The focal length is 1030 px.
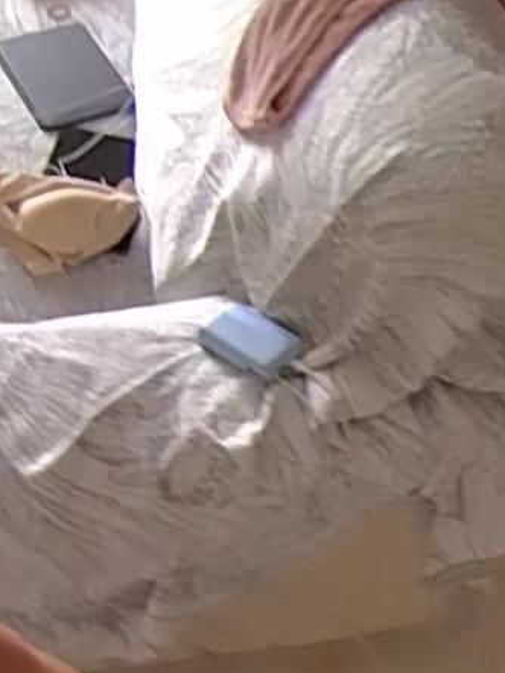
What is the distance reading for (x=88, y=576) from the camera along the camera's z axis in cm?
115.4

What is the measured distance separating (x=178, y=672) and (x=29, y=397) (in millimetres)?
628

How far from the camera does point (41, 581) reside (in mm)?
1155

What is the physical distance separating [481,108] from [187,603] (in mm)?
662

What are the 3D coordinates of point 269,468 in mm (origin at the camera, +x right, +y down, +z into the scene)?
(20, 147, 1136)

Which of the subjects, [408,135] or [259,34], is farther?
[259,34]

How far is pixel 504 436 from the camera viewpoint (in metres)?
1.231

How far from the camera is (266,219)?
1.252 meters

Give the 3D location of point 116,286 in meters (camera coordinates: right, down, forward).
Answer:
(-0.199, -0.073, 1.520)

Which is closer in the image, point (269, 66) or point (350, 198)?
point (350, 198)

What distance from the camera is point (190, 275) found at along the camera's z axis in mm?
1359

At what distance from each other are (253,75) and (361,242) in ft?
1.046

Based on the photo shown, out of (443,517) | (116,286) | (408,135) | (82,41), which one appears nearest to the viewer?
(408,135)

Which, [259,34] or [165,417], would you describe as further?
[259,34]

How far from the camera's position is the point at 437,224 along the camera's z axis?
3.496 feet

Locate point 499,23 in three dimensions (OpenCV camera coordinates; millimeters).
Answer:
(288, -365, 1204)

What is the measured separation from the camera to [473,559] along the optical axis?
1.296 meters

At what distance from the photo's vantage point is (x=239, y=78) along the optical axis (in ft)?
4.457

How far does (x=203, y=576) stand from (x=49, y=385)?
11.31 inches

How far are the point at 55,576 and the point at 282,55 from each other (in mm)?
669

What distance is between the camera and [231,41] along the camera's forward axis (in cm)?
145.8

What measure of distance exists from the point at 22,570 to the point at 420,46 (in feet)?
2.423

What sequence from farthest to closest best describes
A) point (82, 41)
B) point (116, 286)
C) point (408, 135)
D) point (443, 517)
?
point (82, 41), point (116, 286), point (443, 517), point (408, 135)
